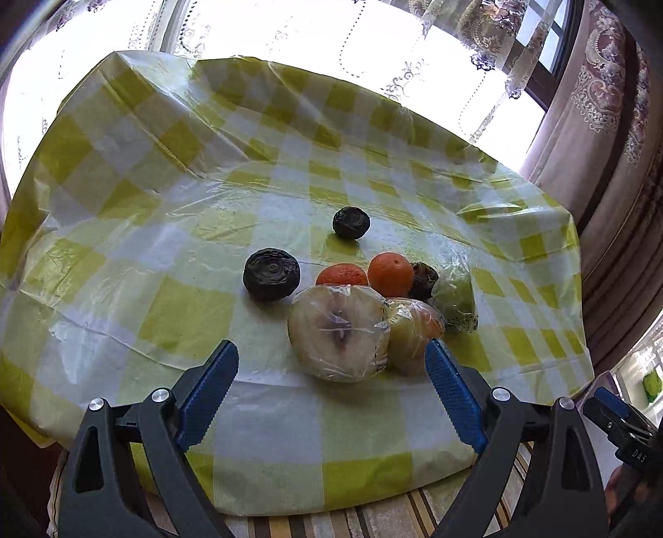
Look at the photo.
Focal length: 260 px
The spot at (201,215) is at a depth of 8.9 inches.
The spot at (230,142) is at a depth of 12.8 inches.
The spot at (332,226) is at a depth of 10.5 inches.
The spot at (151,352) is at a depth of 4.5 inches.
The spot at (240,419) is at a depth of 4.5 inches.
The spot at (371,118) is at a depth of 19.6 inches.
